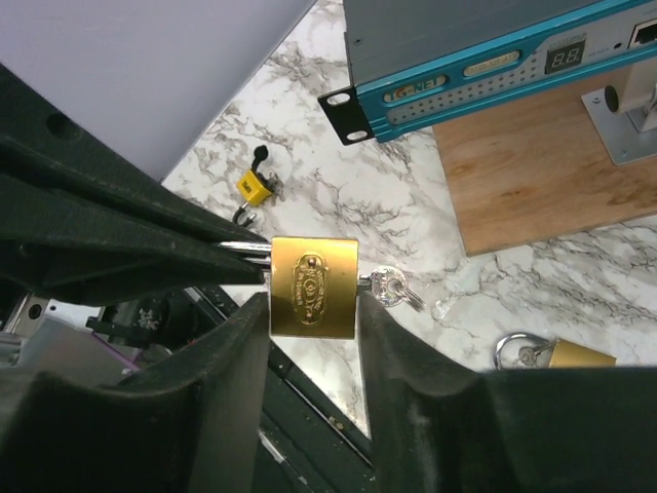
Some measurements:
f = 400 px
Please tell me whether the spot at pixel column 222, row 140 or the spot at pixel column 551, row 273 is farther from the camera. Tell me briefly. The spot at pixel column 222, row 140 is further.
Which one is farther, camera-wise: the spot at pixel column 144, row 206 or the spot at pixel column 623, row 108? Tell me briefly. The spot at pixel column 623, row 108, I'd say.
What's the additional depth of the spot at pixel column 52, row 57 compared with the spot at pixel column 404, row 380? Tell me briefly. 46.7 centimetres more distance.
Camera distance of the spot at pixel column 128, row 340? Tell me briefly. 45.2 centimetres from the camera.
